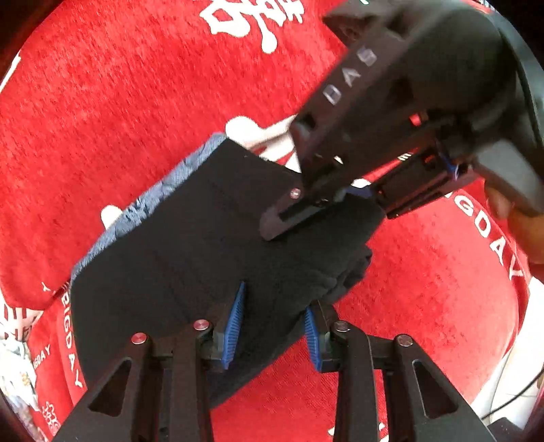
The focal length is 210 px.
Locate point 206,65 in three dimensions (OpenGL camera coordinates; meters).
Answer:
(-0.081, 0.200, -0.186)

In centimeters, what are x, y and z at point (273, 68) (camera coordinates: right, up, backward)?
(0.0, 21.5, -21.8)

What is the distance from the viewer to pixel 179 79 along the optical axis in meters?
0.18

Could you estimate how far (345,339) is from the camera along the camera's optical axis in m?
0.06

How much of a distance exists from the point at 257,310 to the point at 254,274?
0.066ft

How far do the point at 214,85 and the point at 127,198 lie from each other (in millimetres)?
178

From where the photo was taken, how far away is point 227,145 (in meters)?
0.18

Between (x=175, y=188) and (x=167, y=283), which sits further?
(x=175, y=188)

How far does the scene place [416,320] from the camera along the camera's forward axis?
0.14 meters

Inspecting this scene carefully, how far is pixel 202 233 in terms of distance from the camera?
0.14 meters

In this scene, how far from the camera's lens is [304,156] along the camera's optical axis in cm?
7.4

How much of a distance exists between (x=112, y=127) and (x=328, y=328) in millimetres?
282

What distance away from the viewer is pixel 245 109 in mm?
233

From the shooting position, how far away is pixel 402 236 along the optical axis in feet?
0.57

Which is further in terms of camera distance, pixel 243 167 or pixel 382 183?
pixel 243 167

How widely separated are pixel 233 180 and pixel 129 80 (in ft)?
0.64
